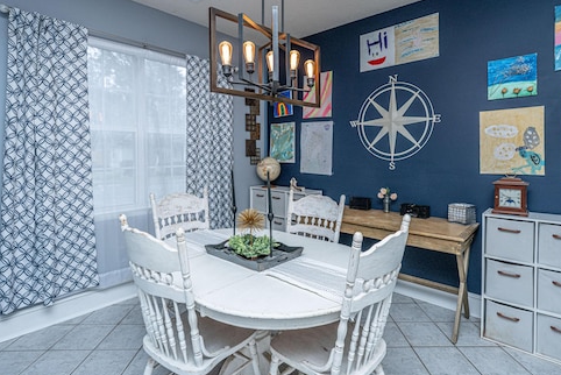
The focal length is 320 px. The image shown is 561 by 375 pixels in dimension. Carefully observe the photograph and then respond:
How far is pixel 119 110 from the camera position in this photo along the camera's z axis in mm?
2854

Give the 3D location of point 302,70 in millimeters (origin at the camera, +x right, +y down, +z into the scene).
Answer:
(260, -1398, 3700)

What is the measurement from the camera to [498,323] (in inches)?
87.5

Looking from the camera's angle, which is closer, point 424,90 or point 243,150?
point 424,90

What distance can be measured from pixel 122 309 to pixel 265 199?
5.87 ft

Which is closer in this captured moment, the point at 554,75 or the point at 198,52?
the point at 554,75

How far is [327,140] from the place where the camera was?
3545mm

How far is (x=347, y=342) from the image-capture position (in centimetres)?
150

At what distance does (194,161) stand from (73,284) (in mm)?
1477

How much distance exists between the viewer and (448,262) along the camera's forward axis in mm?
2747

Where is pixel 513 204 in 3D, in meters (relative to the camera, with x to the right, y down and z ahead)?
(1.66, 0.12, 2.20)

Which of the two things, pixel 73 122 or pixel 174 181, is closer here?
pixel 73 122

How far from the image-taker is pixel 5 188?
2.29 m

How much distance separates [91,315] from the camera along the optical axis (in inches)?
108

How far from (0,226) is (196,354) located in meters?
1.98

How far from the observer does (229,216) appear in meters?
3.66

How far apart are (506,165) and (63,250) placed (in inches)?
139

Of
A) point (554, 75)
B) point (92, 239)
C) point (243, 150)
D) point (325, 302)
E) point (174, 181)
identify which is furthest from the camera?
point (243, 150)

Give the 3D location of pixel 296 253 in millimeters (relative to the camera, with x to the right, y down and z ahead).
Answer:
(92, 372, 1818)

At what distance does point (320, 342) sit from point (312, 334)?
6 centimetres

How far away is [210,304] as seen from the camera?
131 cm

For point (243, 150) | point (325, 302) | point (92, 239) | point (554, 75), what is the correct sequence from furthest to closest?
point (243, 150)
point (92, 239)
point (554, 75)
point (325, 302)

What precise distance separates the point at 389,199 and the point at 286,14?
209 centimetres
